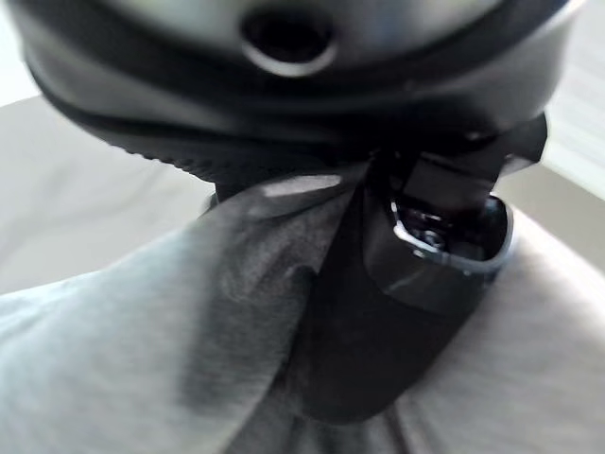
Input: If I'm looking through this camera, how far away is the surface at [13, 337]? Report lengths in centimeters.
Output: 7.5
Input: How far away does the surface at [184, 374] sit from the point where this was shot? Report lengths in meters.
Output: 0.076
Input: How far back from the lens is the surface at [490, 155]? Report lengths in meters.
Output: 0.067
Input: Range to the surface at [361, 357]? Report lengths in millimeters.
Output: 79
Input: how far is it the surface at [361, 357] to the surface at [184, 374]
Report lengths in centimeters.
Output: 4.7
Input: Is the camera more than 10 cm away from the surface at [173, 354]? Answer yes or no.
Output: no
